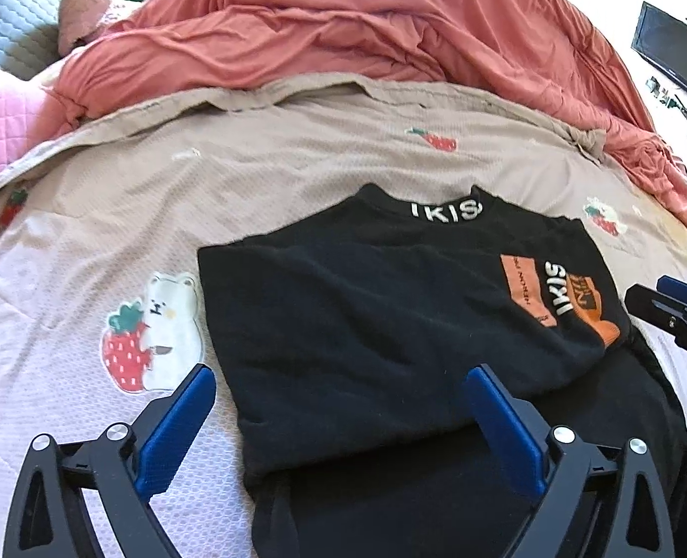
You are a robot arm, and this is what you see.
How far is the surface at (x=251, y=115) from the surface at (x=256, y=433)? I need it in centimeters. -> 38.6 centimeters
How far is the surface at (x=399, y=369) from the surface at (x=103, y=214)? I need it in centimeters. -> 29.8 centimeters
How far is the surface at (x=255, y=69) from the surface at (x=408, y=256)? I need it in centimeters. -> 37.0 centimeters
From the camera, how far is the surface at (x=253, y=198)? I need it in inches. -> 10.4 inches
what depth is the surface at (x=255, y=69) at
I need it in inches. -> 14.5 inches
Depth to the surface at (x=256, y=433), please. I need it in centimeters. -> 13.6 centimeters
